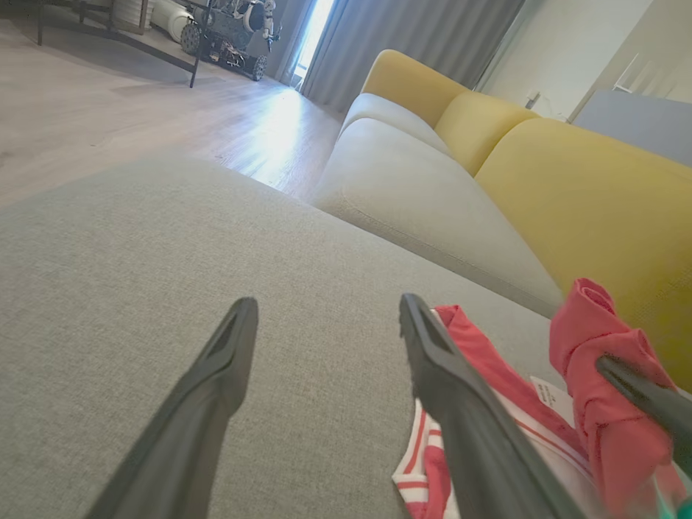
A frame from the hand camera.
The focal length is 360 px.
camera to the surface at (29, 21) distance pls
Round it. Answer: I'd estimate 174 cm.
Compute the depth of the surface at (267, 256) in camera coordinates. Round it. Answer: That's 32 cm.
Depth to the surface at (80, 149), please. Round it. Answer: It's about 101 cm away.
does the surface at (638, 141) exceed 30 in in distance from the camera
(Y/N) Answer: Y
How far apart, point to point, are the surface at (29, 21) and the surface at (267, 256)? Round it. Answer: 244 cm
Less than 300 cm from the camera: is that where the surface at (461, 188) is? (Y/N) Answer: Y
